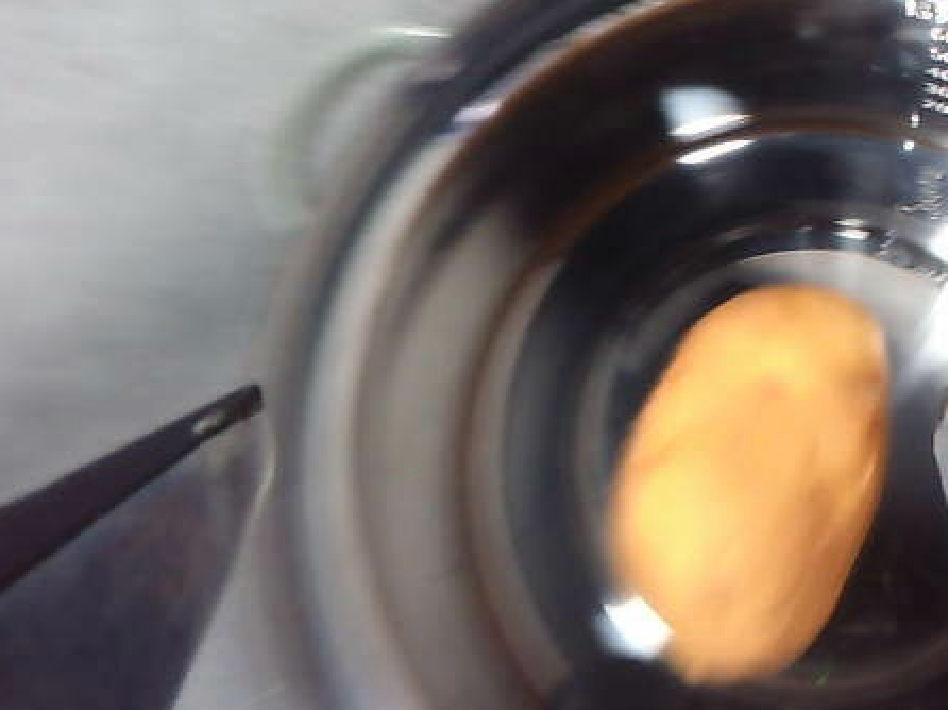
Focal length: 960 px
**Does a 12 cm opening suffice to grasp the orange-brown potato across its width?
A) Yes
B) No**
A

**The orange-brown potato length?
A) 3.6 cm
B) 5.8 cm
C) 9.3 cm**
C

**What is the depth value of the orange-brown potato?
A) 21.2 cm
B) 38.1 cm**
A

